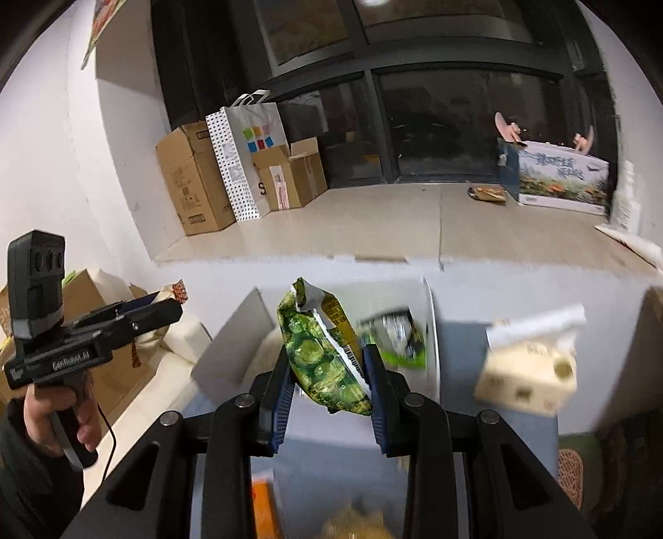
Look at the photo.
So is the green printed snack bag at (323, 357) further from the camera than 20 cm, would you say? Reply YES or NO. NO
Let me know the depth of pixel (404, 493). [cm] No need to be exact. 21 cm
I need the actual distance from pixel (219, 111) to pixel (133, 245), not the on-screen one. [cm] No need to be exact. 60 cm
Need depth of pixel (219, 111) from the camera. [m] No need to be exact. 0.59 m
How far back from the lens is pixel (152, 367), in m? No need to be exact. 0.80 m
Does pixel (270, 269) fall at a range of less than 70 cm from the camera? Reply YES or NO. YES
